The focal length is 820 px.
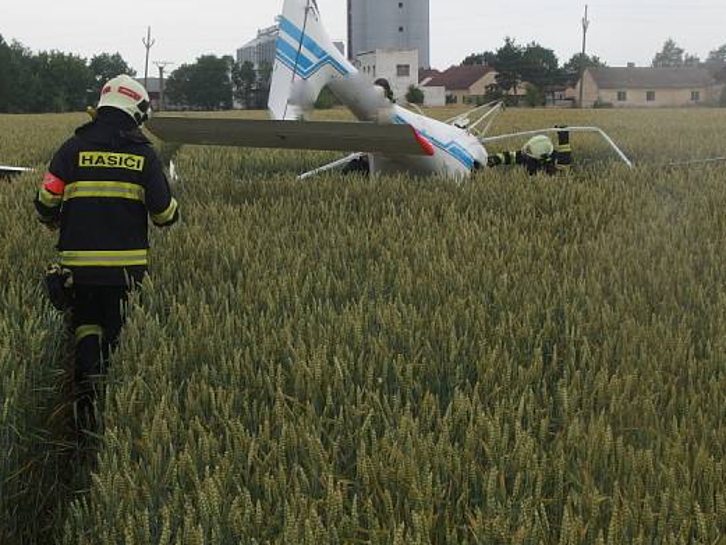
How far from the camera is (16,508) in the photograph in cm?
254

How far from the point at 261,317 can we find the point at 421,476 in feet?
5.09

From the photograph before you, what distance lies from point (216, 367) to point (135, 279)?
1.34 meters

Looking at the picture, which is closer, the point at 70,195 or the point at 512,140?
the point at 70,195

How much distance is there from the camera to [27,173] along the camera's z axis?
9.90m

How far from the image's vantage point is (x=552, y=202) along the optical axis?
272 inches

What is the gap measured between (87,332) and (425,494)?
2441 millimetres

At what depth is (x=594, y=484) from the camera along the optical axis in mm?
2086

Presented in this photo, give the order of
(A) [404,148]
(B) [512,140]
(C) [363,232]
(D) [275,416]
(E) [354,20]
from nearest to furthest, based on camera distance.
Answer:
1. (D) [275,416]
2. (C) [363,232]
3. (A) [404,148]
4. (B) [512,140]
5. (E) [354,20]

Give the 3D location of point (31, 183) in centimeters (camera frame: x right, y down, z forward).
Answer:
(-356, -96, 878)

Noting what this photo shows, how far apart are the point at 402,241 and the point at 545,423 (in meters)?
2.97

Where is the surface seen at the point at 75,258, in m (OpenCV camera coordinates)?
(-1.40, -0.07, 4.01)

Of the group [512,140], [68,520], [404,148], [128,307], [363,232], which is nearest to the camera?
[68,520]

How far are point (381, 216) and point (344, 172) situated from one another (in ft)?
11.6

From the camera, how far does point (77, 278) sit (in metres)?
3.99

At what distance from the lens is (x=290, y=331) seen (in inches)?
129

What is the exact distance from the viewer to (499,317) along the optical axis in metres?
3.55

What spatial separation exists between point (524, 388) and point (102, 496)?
4.37 ft

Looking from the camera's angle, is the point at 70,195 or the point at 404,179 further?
the point at 404,179

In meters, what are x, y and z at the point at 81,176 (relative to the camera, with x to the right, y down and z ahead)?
(-1.41, -0.48, 4.09)

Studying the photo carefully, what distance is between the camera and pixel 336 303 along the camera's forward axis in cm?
391

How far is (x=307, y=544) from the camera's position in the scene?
1789 millimetres

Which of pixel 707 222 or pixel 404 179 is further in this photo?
pixel 404 179
